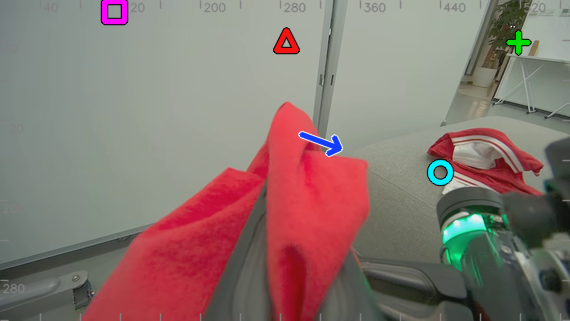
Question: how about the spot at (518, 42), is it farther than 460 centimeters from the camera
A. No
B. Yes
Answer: A

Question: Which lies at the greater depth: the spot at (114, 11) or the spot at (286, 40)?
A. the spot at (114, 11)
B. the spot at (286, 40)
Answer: B

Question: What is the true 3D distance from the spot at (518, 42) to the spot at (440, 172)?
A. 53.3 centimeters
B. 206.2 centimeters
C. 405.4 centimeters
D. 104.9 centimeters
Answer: C

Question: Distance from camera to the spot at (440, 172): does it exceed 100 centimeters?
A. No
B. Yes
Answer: A

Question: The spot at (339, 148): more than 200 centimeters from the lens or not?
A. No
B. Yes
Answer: A

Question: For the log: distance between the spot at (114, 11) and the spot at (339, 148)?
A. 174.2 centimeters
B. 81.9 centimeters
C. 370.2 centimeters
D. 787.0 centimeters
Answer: B

